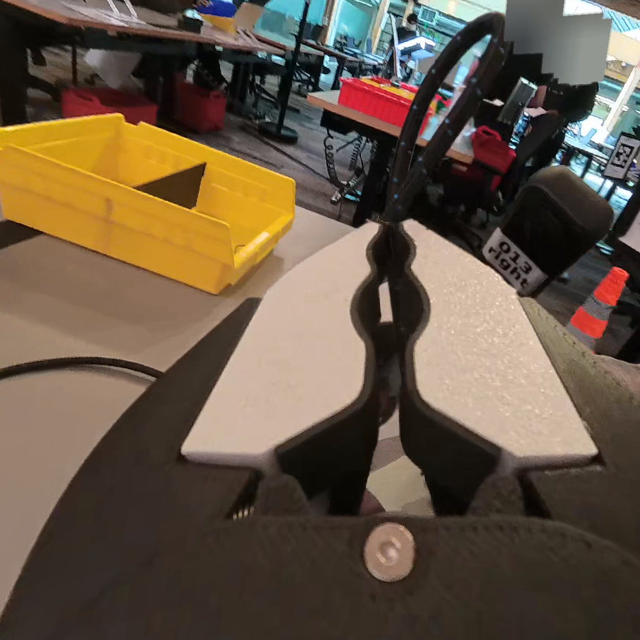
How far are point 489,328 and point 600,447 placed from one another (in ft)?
0.094

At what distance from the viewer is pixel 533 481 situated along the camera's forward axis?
60mm

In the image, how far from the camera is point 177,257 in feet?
1.683

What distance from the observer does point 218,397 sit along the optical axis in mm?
78

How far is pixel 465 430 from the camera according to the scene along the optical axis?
0.218 feet

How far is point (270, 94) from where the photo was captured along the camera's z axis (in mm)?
4719

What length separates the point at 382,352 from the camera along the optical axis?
215 millimetres

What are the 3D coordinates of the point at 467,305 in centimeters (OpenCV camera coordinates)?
(3.2, -0.4, 8.8)

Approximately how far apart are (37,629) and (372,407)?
48 mm

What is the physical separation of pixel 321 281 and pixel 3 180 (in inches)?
22.15

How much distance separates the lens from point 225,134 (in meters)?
3.507

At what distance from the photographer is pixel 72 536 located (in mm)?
65

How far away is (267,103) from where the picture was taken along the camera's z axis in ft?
15.523

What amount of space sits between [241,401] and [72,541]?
0.026 metres

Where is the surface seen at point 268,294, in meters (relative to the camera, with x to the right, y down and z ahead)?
(-0.011, -0.007, 0.098)

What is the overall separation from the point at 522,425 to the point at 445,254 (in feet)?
0.165

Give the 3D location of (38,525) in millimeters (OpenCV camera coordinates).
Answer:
(-167, 121, 316)
